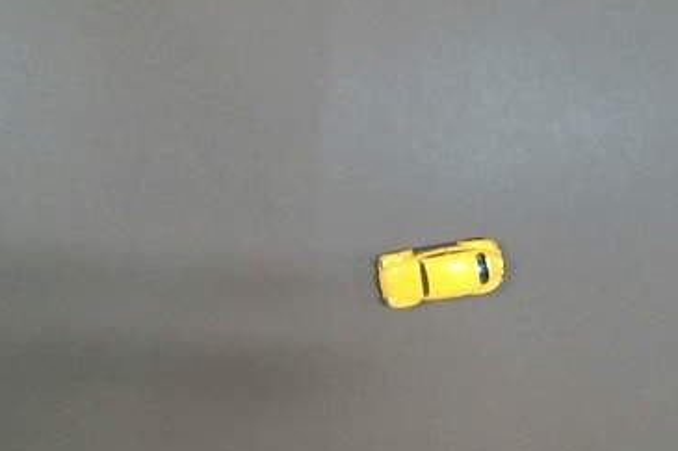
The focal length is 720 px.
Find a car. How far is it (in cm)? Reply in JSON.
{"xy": [441, 273], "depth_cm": 59.8}
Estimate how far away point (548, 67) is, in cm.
62.1
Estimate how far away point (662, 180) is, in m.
0.626
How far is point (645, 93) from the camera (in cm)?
62.2
